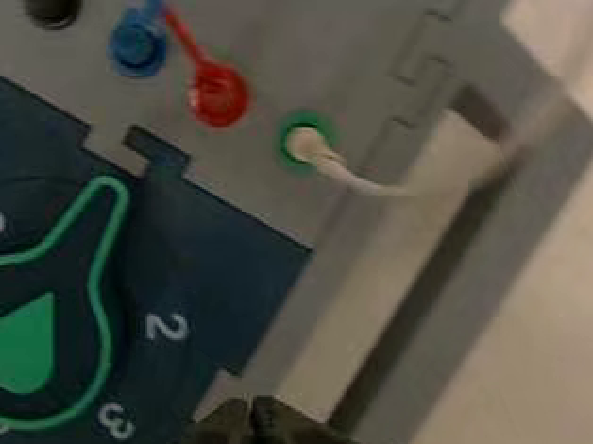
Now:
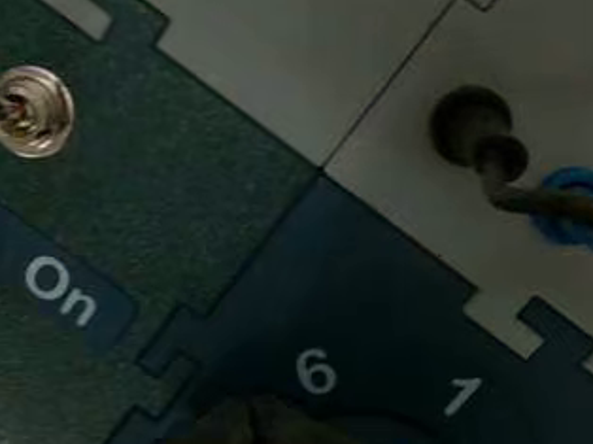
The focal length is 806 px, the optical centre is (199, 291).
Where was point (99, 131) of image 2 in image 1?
out of view
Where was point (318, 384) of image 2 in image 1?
out of view
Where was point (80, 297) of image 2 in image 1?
out of view
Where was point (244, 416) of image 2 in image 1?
on the gripper
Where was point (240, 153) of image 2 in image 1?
out of view
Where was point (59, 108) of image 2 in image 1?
out of view
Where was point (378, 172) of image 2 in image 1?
out of view
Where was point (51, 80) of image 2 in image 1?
out of view
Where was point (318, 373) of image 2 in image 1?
out of view
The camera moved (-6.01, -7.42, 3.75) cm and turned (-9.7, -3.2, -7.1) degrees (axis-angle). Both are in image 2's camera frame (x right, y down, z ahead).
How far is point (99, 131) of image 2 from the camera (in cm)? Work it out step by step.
Same point in image 1: out of view, so can't triangulate
Depth ≈ 14.9 cm
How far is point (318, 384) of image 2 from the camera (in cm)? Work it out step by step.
Same point in image 1: out of view, so can't triangulate
Depth ≈ 16.0 cm
